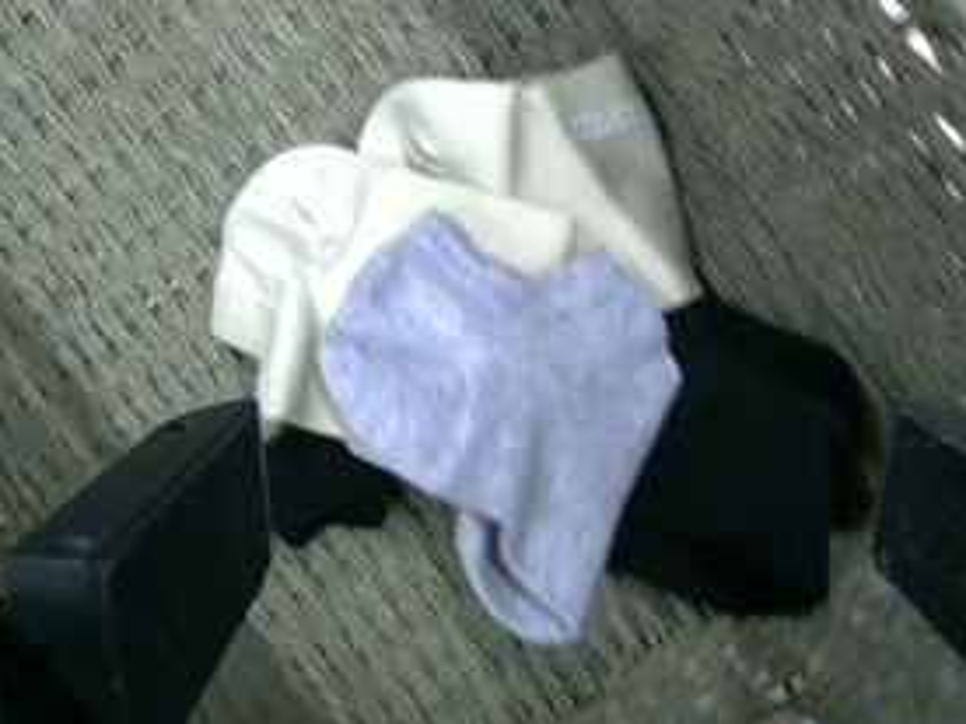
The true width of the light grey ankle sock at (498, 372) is 7.8 centimetres.
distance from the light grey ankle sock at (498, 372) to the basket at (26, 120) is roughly 18.3 centimetres
